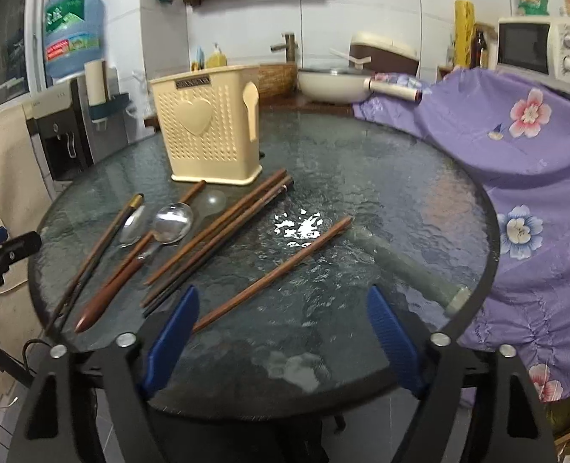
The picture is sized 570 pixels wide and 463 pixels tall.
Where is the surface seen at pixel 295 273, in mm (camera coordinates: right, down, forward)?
(9, 36, 219)

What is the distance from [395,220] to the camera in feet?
0.903

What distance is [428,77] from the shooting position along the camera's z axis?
100.7 cm

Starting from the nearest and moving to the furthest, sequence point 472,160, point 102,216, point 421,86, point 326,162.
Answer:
1. point 102,216
2. point 326,162
3. point 472,160
4. point 421,86

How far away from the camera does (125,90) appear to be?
2.759 ft

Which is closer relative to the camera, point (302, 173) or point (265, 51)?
point (302, 173)

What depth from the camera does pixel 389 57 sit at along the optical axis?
0.803 m

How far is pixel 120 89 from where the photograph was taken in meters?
0.840

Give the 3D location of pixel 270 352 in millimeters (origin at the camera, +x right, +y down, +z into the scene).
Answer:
(-9, 81, 162)

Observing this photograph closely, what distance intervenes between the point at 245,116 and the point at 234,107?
0.069 feet

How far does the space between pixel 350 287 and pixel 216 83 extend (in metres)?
0.264

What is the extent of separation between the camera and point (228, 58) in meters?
1.087

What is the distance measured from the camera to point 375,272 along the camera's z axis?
0.704 ft

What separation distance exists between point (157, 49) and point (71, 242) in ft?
3.328

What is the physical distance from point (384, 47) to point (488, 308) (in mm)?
964

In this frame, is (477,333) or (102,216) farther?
(477,333)

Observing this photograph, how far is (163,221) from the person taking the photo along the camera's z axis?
0.250 meters

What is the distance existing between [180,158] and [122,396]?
35.5 cm

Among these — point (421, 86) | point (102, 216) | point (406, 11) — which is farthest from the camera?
point (406, 11)

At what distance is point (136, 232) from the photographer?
250 millimetres

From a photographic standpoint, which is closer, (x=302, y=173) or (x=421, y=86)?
(x=302, y=173)

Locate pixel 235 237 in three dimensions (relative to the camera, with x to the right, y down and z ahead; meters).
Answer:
(-0.050, 0.006, 0.260)

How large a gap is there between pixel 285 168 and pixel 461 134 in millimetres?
577
